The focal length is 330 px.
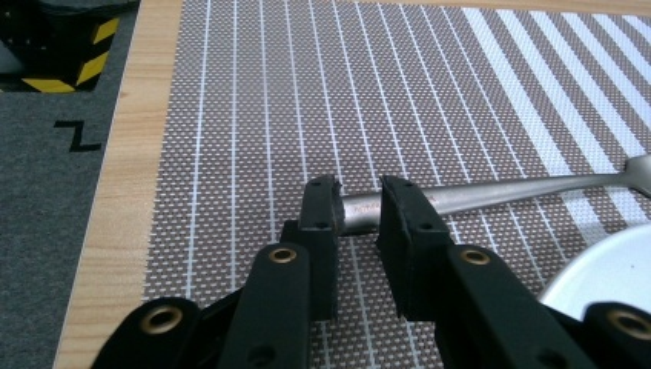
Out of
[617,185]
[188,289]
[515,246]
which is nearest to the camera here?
[188,289]

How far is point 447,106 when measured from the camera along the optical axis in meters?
0.150

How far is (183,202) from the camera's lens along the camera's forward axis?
0.365ft

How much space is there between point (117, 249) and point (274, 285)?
0.068 metres

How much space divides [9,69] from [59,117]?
0.643 ft

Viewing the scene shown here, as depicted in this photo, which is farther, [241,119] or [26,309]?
[26,309]

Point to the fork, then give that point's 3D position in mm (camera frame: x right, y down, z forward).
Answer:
(492, 196), at (62, 4, 125)

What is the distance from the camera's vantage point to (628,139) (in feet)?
0.511

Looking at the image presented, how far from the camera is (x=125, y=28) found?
1.032 m

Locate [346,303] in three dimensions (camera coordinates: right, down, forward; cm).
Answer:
(0.6, 3.6, 10.3)

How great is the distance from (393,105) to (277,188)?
0.066 metres

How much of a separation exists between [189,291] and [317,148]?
0.218 ft

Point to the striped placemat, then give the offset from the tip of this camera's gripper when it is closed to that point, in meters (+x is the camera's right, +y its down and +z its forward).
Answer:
[254, 116], offset (-0.039, -0.035, 0.020)

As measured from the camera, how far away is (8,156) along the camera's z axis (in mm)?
773

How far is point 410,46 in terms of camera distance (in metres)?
0.169

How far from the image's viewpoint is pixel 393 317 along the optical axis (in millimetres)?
102

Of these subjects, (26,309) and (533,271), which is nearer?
(533,271)

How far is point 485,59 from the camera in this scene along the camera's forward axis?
0.564ft

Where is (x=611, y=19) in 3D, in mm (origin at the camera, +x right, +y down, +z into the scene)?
(180, -105, 210)
